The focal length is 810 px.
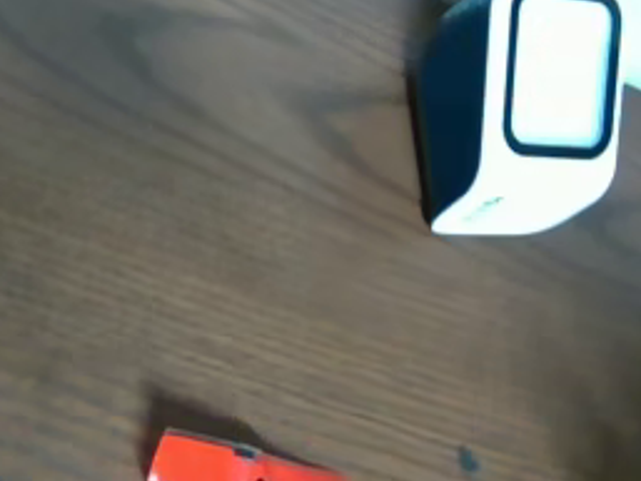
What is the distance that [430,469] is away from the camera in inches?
17.09

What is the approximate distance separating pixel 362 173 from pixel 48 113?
175 mm

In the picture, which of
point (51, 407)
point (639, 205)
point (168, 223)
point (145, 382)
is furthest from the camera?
point (639, 205)

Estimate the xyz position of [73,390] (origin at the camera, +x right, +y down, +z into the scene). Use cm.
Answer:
(-11.1, 6.7, 34.9)

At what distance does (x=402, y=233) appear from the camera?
467 mm

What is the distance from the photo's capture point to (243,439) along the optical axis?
1.263ft

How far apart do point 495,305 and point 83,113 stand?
253 mm

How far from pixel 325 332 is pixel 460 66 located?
0.153 meters

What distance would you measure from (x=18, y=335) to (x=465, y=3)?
27.8 cm

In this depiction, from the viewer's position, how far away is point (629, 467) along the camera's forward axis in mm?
503

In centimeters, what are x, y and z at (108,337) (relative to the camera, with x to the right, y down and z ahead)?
(-9.8, 4.5, 36.4)

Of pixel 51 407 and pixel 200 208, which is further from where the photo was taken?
pixel 200 208

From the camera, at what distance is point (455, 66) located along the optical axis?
45.0 centimetres

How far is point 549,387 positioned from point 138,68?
29.1 cm

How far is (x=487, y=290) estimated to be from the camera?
1.595 ft

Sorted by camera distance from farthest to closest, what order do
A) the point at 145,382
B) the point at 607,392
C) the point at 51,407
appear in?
the point at 607,392, the point at 145,382, the point at 51,407

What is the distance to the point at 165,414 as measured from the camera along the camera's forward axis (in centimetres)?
36.9

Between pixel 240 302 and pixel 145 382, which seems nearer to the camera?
pixel 145 382

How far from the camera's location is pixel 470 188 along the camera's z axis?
1.426 feet

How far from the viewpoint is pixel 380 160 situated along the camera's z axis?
1.551 feet

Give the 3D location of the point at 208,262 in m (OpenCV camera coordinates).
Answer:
(-0.057, 0.011, 0.402)

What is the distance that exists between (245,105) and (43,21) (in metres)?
0.113

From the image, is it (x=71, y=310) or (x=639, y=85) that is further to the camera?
(x=639, y=85)
